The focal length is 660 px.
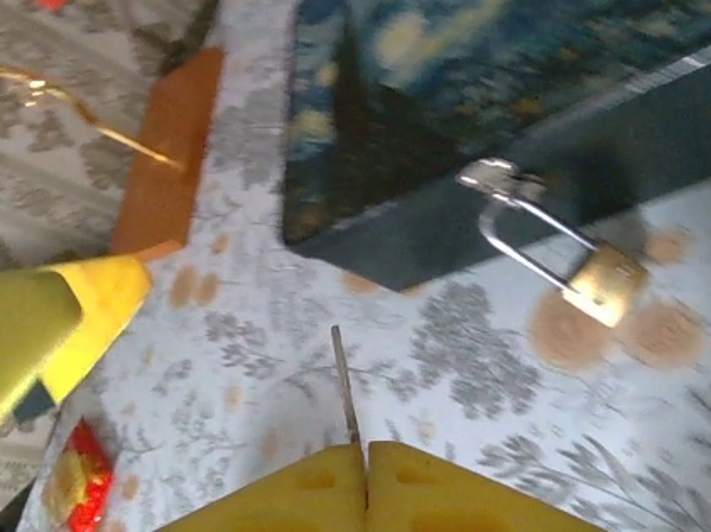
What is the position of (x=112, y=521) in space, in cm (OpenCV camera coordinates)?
(-19.2, 20.0, 52.8)

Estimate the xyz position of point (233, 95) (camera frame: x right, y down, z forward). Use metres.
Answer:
(-0.116, -0.162, 0.619)

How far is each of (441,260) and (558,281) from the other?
74 mm

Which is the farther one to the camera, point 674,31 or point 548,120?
point 548,120

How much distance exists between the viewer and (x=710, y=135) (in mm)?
245

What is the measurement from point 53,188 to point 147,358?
254mm

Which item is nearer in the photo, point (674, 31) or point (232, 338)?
point (674, 31)

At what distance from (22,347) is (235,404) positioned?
1.067 feet

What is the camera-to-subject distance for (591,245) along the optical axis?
0.281 m

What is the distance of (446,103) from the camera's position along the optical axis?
0.929 ft

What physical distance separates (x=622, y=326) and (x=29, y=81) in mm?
501

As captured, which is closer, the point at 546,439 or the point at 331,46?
the point at 546,439

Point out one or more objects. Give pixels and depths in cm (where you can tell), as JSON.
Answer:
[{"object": "key", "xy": [343, 389]}, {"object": "padlock", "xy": [605, 284], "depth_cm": 27.9}, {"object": "clasp", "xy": [490, 178], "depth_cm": 26.7}]

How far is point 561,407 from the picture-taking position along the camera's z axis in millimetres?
297

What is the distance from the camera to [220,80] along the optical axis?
646 mm

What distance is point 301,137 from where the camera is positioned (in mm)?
354

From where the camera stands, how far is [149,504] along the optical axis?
19.68 inches

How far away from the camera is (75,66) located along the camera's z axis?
0.700m
